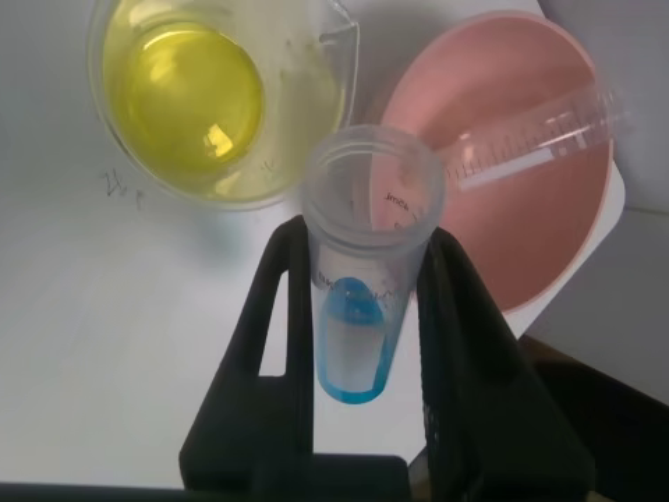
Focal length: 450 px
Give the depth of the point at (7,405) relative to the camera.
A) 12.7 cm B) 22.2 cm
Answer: B
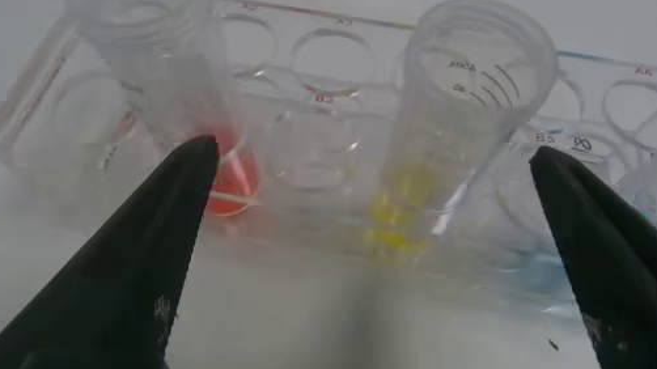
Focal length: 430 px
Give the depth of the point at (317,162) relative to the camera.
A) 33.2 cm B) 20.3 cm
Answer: B
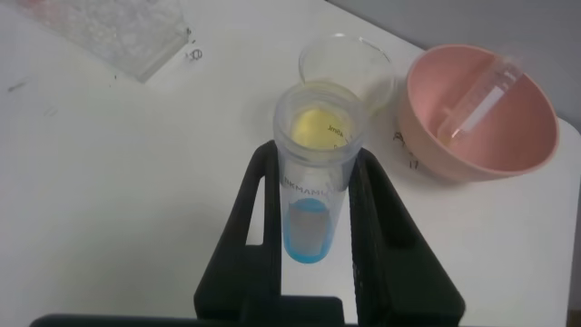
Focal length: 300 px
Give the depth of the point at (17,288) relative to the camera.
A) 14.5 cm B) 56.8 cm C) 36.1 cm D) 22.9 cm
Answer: D
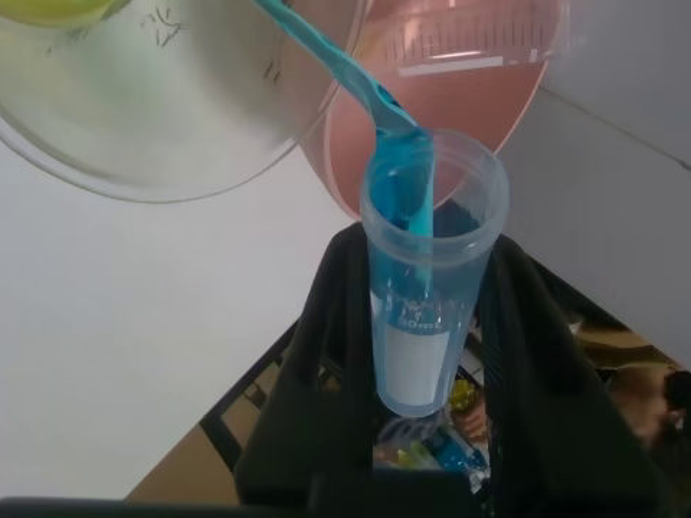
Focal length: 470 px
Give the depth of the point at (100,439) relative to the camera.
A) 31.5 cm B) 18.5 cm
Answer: A
